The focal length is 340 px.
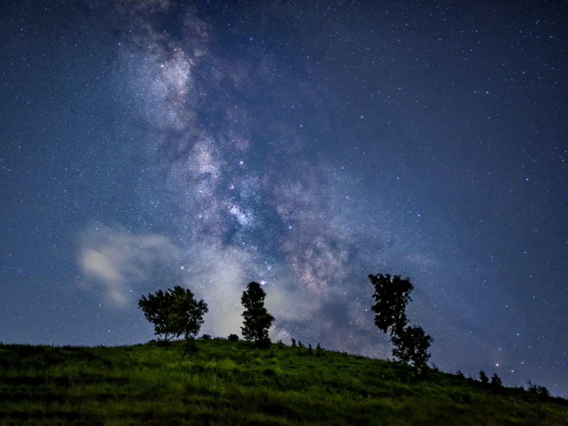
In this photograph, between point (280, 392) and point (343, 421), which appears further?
point (280, 392)

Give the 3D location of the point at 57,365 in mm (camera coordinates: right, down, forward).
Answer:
(-15608, 10647, 23284)

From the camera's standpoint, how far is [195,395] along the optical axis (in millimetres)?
20210

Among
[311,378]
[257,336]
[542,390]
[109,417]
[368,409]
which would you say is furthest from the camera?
[257,336]

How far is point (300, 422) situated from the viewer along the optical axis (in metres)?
18.1

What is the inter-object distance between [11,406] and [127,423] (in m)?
6.00

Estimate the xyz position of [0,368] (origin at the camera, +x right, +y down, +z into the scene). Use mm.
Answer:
(-17688, 9831, 21091)

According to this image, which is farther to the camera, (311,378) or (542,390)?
(542,390)

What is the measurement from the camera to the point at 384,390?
2789 centimetres

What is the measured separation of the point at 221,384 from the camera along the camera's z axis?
77.7 feet

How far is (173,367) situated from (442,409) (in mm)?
20611

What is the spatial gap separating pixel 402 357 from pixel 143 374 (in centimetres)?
2659

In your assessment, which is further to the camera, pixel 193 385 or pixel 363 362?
pixel 363 362

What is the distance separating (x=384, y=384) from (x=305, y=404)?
11.6 meters

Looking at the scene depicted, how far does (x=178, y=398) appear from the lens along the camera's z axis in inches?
751

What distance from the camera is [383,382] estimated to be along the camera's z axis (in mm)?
30363

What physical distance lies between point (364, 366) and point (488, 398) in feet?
37.0

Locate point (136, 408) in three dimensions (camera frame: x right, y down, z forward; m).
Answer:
(-7.20, 9.66, 16.60)

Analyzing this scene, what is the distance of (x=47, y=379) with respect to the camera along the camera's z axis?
2026cm

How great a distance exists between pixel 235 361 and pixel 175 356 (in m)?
6.06

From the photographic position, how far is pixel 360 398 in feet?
80.8

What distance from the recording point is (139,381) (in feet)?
72.7

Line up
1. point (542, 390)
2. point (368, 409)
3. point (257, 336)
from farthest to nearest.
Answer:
point (257, 336) → point (542, 390) → point (368, 409)
